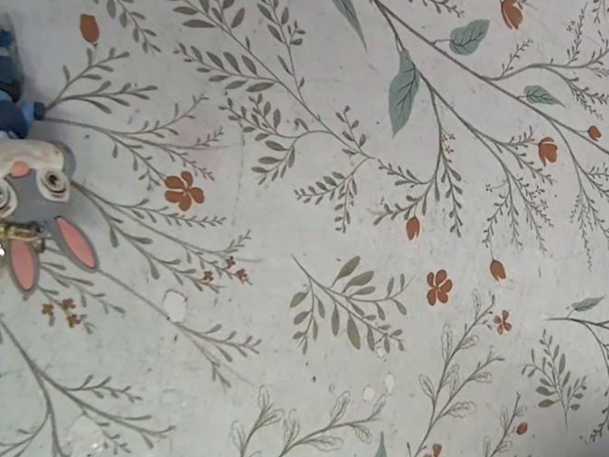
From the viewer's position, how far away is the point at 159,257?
0.26m

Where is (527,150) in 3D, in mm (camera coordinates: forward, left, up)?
(329, -127, 42)

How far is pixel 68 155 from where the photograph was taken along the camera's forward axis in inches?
8.85

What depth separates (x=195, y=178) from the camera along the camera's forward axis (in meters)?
0.26

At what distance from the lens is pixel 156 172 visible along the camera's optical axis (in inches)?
10.11

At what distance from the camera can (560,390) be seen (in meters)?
0.33

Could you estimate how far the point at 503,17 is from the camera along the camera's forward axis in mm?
329

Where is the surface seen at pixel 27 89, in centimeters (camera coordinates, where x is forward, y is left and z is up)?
(24.3, 9.5, 4.6)

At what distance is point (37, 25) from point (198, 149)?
67 millimetres

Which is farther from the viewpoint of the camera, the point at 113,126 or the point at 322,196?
the point at 322,196

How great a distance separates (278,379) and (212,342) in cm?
3.3

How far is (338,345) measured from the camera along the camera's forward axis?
28.0 centimetres

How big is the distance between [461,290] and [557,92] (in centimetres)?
13.1

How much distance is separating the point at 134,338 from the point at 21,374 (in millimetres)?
37

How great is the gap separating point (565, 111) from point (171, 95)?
0.731ft

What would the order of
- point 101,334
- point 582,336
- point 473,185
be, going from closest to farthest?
point 101,334, point 473,185, point 582,336

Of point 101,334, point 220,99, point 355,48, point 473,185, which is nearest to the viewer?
point 101,334

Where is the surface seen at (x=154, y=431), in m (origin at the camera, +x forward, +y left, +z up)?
(0.249, 0.055, -0.074)

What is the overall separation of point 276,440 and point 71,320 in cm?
9.2

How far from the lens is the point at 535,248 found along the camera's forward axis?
0.33 m

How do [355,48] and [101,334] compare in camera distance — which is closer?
[101,334]

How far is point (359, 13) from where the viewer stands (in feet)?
0.97

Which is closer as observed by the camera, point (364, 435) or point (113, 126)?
point (113, 126)
